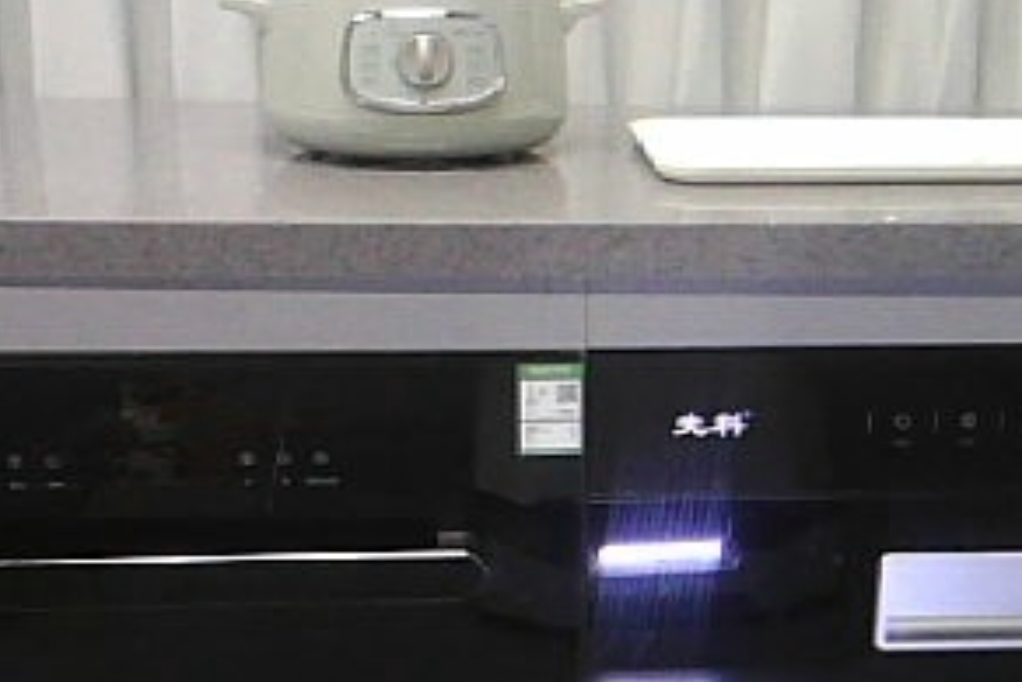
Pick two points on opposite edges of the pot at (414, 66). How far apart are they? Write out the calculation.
True size ≈ 23.2 cm
Endpoints: (260, 66), (561, 66)
Size in the image = 561 − 260 = 301 px
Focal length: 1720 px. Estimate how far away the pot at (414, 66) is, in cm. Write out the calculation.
Distance = focal length × true size / size in the image = 1720 × 23.2 / 301 = 132.6 cm
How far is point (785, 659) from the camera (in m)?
1.25
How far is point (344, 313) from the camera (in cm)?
114.4
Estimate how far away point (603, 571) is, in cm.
121.7
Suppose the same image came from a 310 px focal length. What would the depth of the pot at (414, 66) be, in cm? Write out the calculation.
Distance = focal length × true size / size in the image = 310 × 23.2 / 301 = 23.9 cm
